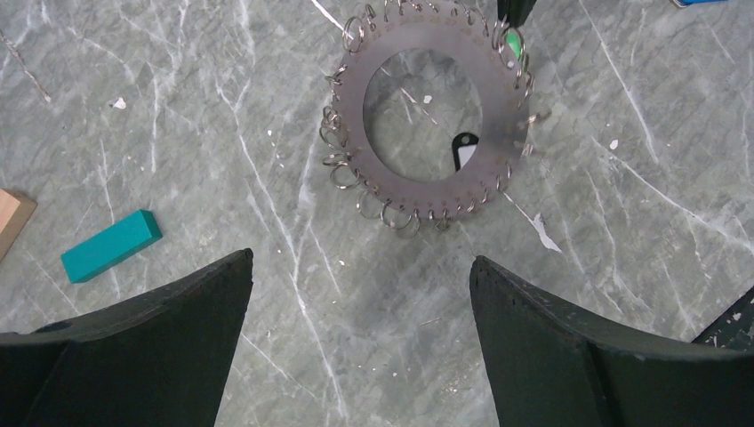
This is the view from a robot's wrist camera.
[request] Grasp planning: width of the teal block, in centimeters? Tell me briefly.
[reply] 2.8 cm wide.
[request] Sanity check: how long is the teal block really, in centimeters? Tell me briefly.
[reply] around 7.9 cm
